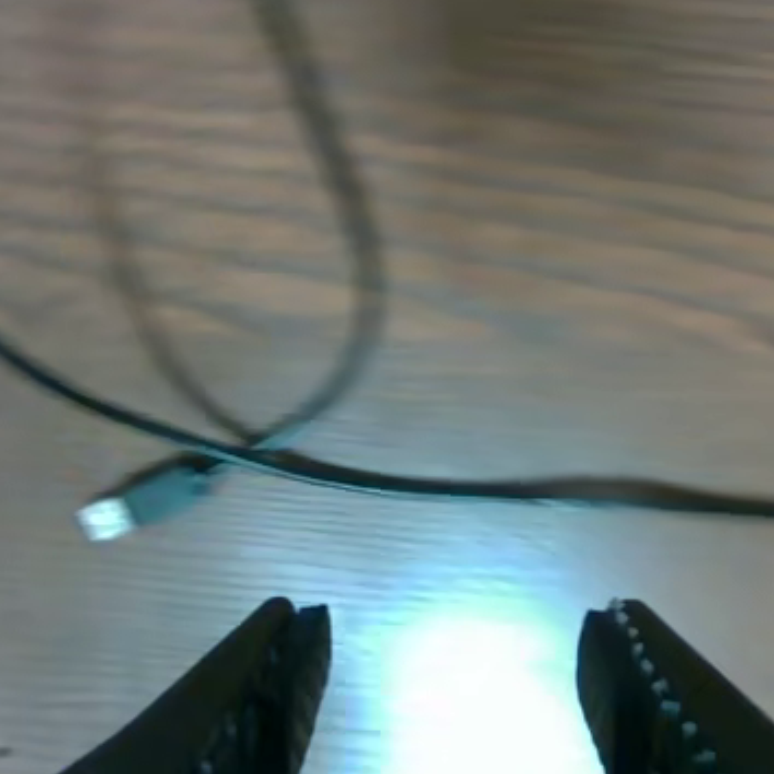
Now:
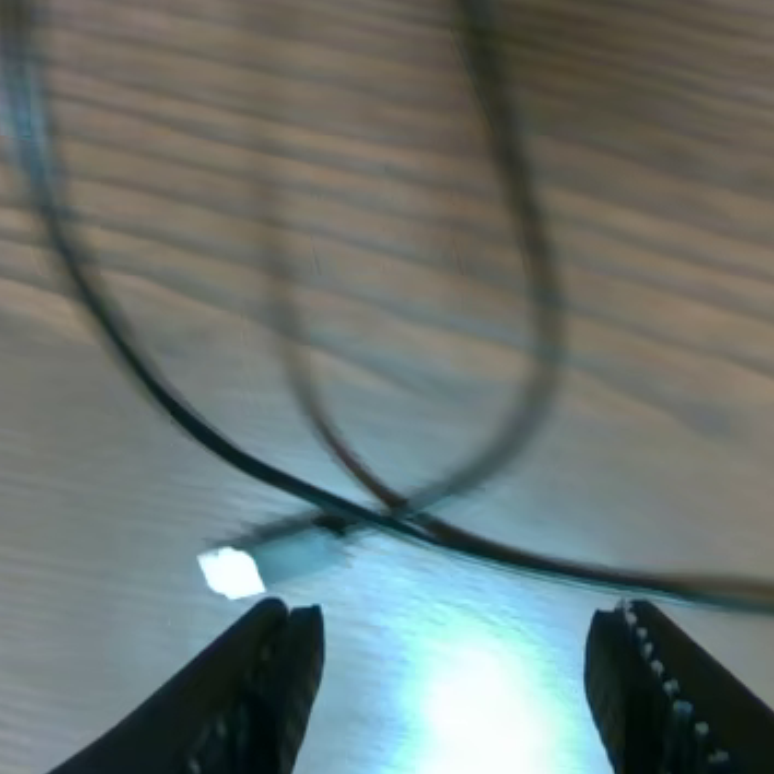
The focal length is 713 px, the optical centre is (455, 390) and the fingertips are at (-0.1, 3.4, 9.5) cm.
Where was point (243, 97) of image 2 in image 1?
[61, 84]
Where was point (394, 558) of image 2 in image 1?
[255, 491]
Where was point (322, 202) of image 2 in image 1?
[150, 167]
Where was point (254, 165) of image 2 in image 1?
[82, 141]
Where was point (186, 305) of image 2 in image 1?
[38, 276]
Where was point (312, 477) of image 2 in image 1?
[172, 421]
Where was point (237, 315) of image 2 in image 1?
[86, 281]
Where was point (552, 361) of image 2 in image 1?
[376, 291]
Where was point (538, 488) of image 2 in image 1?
[382, 410]
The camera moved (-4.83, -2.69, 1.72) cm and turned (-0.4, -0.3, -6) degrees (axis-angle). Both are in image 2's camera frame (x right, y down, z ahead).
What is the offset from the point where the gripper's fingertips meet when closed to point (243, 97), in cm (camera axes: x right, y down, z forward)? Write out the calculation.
Match in image 1: (61, 84)
Lens distortion: small
Corrected for the turn = (61, 84) rotated by (0.4, 0.3, 6) degrees = (99, 40)
Shift in x = 99 - 243 = -144 px
Pixels from centre = 99 - 455 = -356 px
Depth = (focal length · move right - pixels from centre · move ahead) / shift = (713 · (-4.83) - (-356) · 1.72) / (-144) = (-3443.79 - (-612.32)) / (-144) = -2831.47 / (-144) = 19.7 cm
Right of the camera = (x - centre x) · depth / focal length = (243 - 455) · 19.7 / 713 = -5.9 cm
Down from the camera = (y - centre y) · depth / focal length = (97 - 390) · 19.7 / 713 = -8.1 cm
Offset = (right, down, depth) - fingertips = (-5.9, -8.1, 19.7) - (-0.1, 3.4, 9.5) = (-5.8, -11.5, 10.2) cm
Would the fingertips close on that exact spot? no
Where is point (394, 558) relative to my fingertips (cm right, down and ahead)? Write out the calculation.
Match in image 1: (255, 491)
Lens distortion: small
Corrected for the turn = (255, 491) rotated by (0.4, 0.3, 6) degrees = (250, 465)
Shift in x = 250 - 394 = -144 px
Pixels from centre = 250 - 455 = -205 px
Depth = (focal length · move right - pixels from centre · move ahead) / shift = (713 · (-4.83) - (-205) · 1.72) / (-144) = (-3443.79 - (-352.6)) / (-144) = -3091.19 / (-144) = 21.5 cm
Right of the camera = (x - centre x) · depth / focal length = (394 - 455) · 21.5 / 713 = -1.8 cm
Down from the camera = (y - centre y) · depth / focal length = (558 - 390) · 21.5 / 713 = 5.1 cm
Offset = (right, down, depth) - fingertips = (-1.8, 5.1, 21.5) - (-0.1, 3.4, 9.5) = (-1.7, 1.7, 12.0) cm
Would the fingertips close on that exact spot? no
